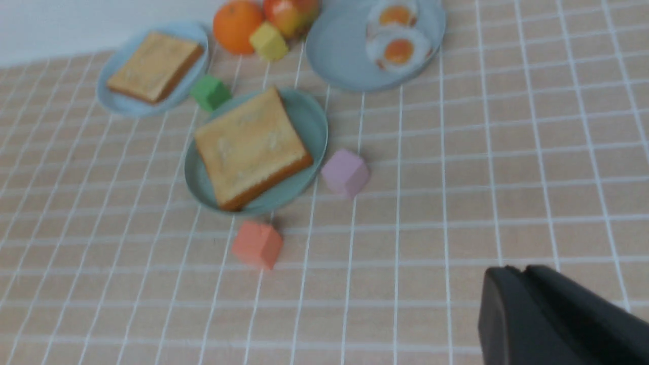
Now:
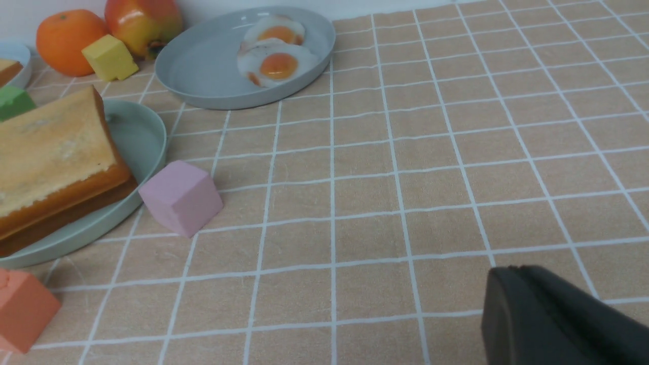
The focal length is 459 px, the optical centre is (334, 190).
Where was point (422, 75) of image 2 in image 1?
[516, 60]
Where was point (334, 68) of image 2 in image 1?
[443, 49]
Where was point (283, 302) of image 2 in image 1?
[415, 246]
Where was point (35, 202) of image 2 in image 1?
[262, 180]
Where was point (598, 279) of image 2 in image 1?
[618, 243]
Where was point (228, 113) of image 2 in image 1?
[363, 95]
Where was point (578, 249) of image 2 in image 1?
[610, 221]
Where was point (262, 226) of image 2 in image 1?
[397, 195]
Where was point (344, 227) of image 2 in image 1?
[451, 198]
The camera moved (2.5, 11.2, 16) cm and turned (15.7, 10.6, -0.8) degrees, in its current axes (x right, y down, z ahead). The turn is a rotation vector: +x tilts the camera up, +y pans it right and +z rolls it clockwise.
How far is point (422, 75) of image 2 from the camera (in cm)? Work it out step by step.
Same point in image 1: (516, 60)
Lens distortion: small
Without the rotation = (516, 60) rotated by (-15.7, -10.6, 0.8) degrees = (419, 194)
Shift in y = 194 - 75 = 119 px
Pixels from centre = 194 - 190 = 4 px
Depth = (focal length * move down - pixels from centre * move ahead) / shift = (459 * 11.2 - 4 * 16) / 119 = (5140.8 - 64) / 119 = 5076.8 / 119 = 42.7 cm
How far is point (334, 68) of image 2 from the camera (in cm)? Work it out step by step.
Same point in image 1: (443, 49)
Lens distortion: small
Without the rotation = (443, 49) rotated by (-15.7, -10.6, 0.8) degrees = (354, 182)
Shift in y = 182 - 68 = 114 px
Pixels from centre = 182 - 190 = -8 px
Depth = (focal length * move down - pixels from centre * move ahead) / shift = (459 * 11.2 - (-8) * 16) / 114 = (5140.8 - (-128)) / 114 = 5268.8 / 114 = 46.2 cm
